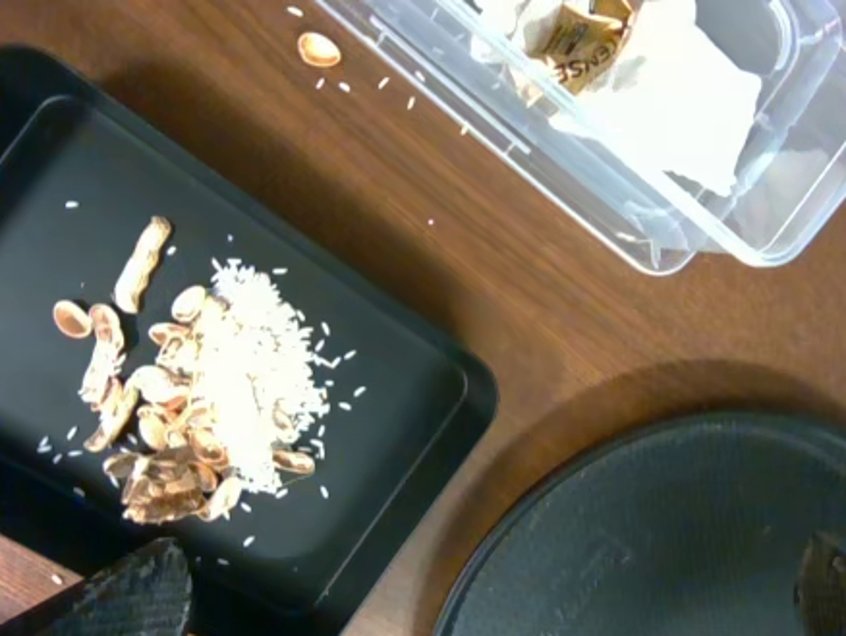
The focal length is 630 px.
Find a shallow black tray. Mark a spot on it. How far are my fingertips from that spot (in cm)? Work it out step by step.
Where the fingertips would meet: pixel (493, 571), depth ≈ 9.5 cm
Shallow black tray: pixel (28, 145), depth ≈ 29.4 cm
Forward = object depth − fingertip depth = 29.4 − 9.5 = 19.9 cm
Right of the fingertips ≈ -22.3 cm
Down from the fingertips ≈ -13.0 cm
Straight-line distance = √(forward² + right² + down²) = √(19.9² + (-22.3)² + (-13.0)²) = 32.6 cm
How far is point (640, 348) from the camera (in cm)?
36.9
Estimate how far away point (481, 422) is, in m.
0.333
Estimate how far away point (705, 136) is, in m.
0.340
